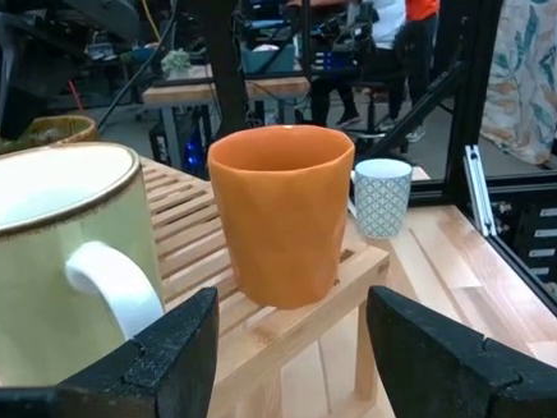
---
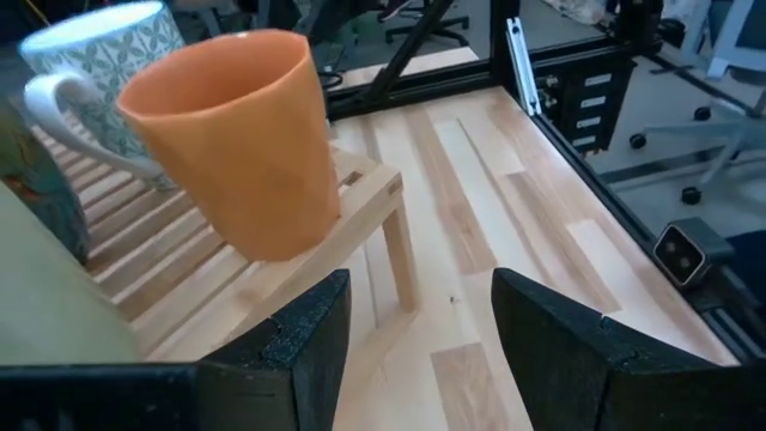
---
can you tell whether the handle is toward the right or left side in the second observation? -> left
